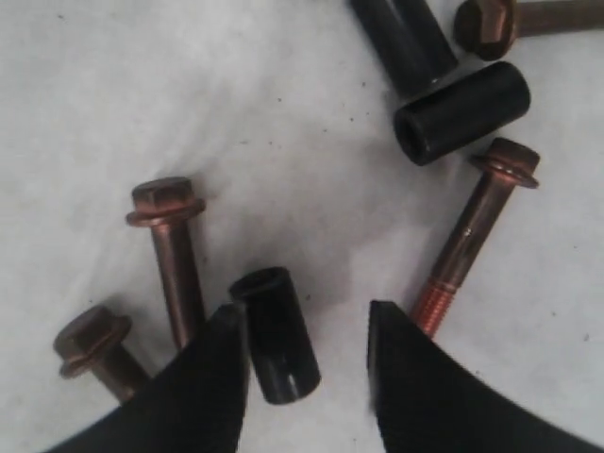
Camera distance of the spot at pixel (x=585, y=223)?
The depth is 0.157 metres.
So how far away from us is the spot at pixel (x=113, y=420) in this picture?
The camera is 0.069 metres from the spot at pixel (x=113, y=420).
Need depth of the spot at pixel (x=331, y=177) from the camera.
0.138 metres, roughly.
